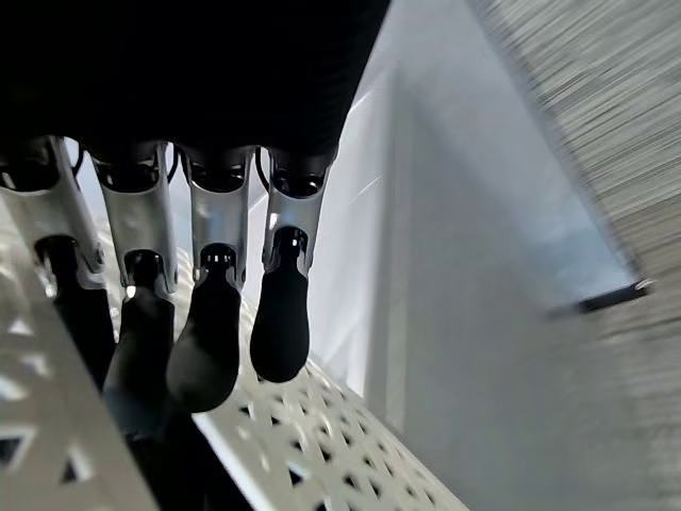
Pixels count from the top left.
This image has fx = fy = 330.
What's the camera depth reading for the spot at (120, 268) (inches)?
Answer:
Roughly 3.5 inches from the viewpoint.
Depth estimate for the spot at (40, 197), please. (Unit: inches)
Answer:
It's roughly 2.8 inches from the lens.
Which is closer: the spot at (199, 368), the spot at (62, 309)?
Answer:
The closer one is the spot at (199, 368).
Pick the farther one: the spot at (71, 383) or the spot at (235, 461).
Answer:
Farther: the spot at (235, 461)
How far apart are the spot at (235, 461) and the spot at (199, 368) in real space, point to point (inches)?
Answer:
Roughly 1.6 inches.
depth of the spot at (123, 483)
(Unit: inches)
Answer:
That's 2.5 inches.
